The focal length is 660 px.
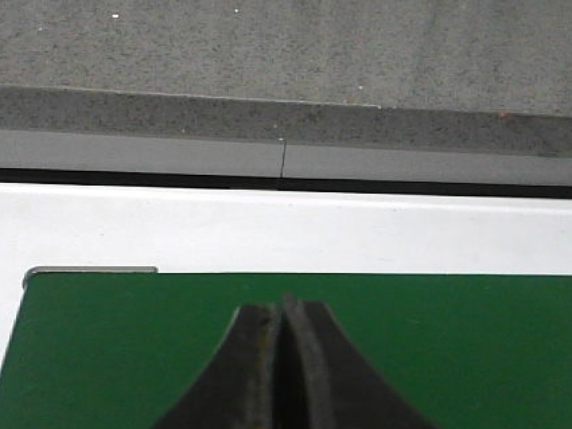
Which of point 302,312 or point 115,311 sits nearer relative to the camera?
point 302,312

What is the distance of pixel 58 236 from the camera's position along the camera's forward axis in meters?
0.534

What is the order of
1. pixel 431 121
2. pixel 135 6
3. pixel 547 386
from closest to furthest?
1. pixel 547 386
2. pixel 431 121
3. pixel 135 6

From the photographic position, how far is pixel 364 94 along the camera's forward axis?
0.572 meters

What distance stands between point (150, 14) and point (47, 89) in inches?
7.07

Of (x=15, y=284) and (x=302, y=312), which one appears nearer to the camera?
(x=302, y=312)

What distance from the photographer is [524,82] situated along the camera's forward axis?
621 mm

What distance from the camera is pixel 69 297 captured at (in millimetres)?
391

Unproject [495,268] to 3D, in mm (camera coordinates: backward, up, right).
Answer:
(-556, -45, 175)

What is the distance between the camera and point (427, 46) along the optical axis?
66.7cm

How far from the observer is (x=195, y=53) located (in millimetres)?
605

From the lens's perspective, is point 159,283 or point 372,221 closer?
point 159,283

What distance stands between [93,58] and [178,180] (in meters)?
0.130

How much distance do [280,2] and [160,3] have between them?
13.3 centimetres

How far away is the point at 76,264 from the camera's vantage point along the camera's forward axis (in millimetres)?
511

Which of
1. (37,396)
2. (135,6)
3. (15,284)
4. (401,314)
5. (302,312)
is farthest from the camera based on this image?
(135,6)

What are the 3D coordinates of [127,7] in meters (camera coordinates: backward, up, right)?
(-0.675, 0.214, -0.164)

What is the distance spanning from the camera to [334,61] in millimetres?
621

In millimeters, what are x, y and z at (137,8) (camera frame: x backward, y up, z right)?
(-675, 212, -153)

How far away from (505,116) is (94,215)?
362 millimetres

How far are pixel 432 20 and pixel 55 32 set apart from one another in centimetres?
39.6

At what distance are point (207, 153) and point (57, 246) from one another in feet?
0.498

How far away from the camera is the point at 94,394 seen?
34.2 centimetres
